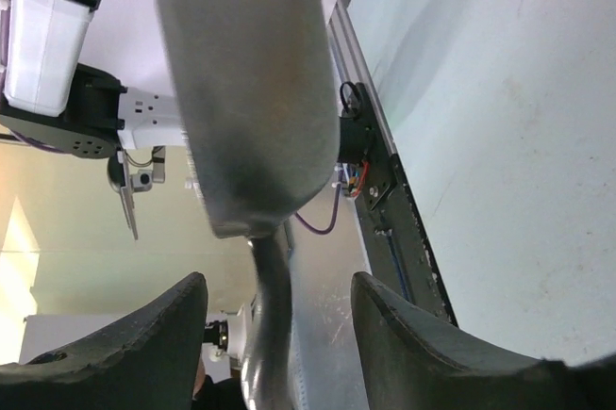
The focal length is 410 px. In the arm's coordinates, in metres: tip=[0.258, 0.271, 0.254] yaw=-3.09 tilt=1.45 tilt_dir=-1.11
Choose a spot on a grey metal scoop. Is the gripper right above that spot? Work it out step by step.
Grey metal scoop: at (247, 46)
Spot straight below the gripper: right of the image
Gap right in the image ≈ 0.069 m, ignoring height (the point only appears left of the landing spot because of the viewpoint)
Gap up in the image ≈ 0.040 m
Image right, in the arm's axes = (cos(yaw), sin(yaw)) = (cos(-3.09), sin(-3.09)) = (-0.999, -0.052)
Image up, in the arm's axes = (-sin(yaw), cos(yaw)) = (0.052, -0.999)
Move = gap right × image right + gap up × image up = 0.069 × (-0.999, -0.052) + 0.040 × (0.052, -0.999) = (-0.067, -0.044) m
Target = tip + move = (0.258, 0.271) + (-0.067, -0.044) = (0.191, 0.227) m
Length of the move = √((-0.067)² + (-0.044)²) = 0.080 m
Lined up (within 0.02 m)? 0.080 ≥ 0.02, so no
